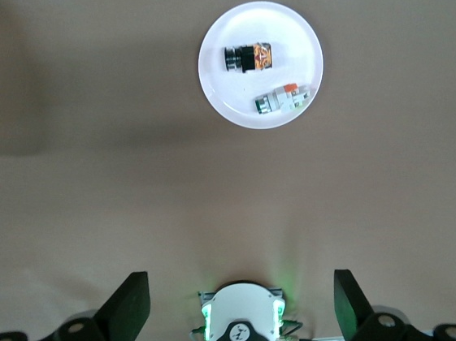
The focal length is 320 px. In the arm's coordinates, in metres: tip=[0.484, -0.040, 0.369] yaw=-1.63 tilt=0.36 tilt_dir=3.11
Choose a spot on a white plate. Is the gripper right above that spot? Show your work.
White plate: at (255, 22)
Spot straight below the gripper: (249, 92)
Gap right in the image ≈ 0.011 m
Gap up in the image ≈ 0.102 m
Image right, in the arm's axes = (cos(yaw), sin(yaw)) = (cos(-1.63), sin(-1.63)) = (-0.059, -0.998)
Image up, in the arm's axes = (-sin(yaw), cos(yaw)) = (0.998, -0.059)
Move = gap right * image right + gap up * image up = 0.011 * (-0.059, -0.998) + 0.102 * (0.998, -0.059) = (0.101, -0.017) m
New position = tip + move = (0.484, -0.040) + (0.101, -0.017) = (0.585, -0.057) m
Length of the move = sqrt(0.101^2 + (-0.017)^2) = 0.102 m
Lined up (within 0.02 m)? 0.102 >= 0.02, so no
